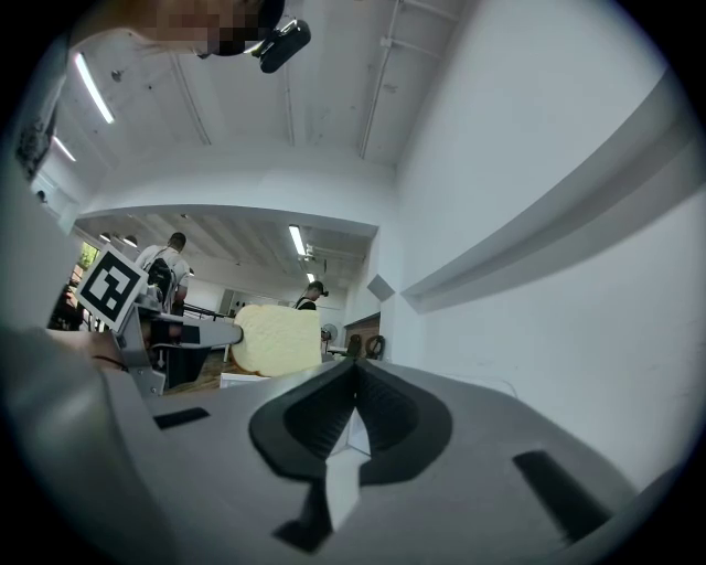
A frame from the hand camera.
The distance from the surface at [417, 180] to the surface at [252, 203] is 1.55 m.
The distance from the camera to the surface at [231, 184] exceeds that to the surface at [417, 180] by 0.34 m.
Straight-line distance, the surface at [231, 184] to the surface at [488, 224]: 2.29 m.
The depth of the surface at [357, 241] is 3.57 m.
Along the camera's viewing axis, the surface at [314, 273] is 4.94 m out.
